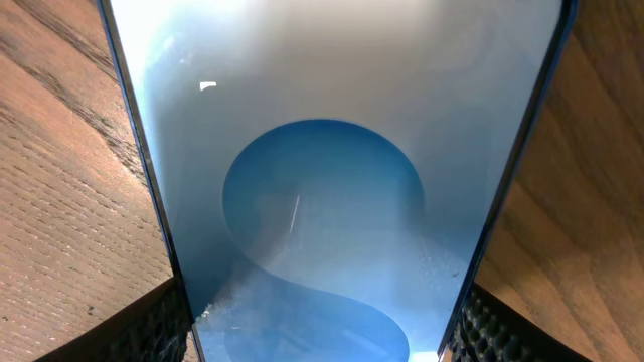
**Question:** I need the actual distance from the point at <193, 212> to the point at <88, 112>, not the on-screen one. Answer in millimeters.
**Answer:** 31 millimeters

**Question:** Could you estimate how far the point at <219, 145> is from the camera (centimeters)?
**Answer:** 6.7 centimeters

